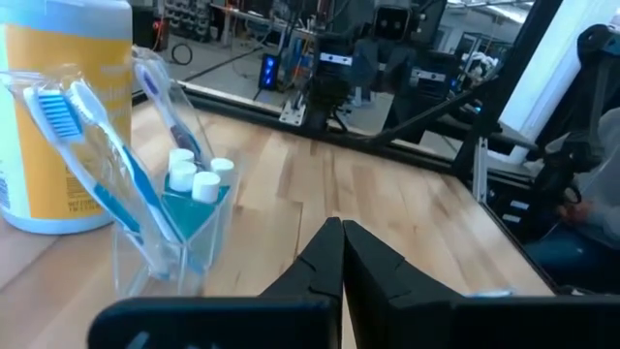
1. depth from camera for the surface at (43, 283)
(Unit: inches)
10.2
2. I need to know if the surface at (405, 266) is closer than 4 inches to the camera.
yes
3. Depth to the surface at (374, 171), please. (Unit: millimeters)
668
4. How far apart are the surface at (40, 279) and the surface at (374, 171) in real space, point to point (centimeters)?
55.3
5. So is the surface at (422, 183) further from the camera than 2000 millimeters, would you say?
no
